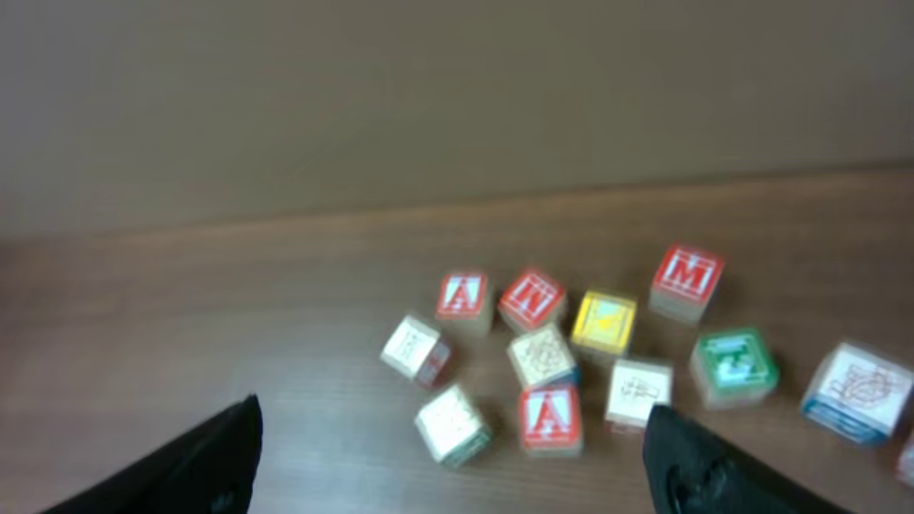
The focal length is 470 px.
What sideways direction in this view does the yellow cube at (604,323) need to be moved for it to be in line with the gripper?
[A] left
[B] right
A
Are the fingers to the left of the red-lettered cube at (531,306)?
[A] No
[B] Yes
B
